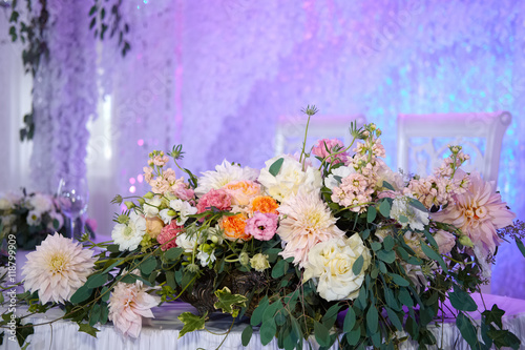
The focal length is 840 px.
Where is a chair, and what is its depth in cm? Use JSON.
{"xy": [455, 131], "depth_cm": 321.3}
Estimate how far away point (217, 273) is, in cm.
160.7
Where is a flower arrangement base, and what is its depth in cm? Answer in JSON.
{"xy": [231, 283], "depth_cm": 162.8}
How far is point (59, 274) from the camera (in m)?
1.681
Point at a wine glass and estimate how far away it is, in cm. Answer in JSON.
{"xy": [72, 201], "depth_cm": 240.0}
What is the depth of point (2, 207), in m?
2.416
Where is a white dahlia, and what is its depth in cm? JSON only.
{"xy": [306, 225], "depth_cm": 156.0}
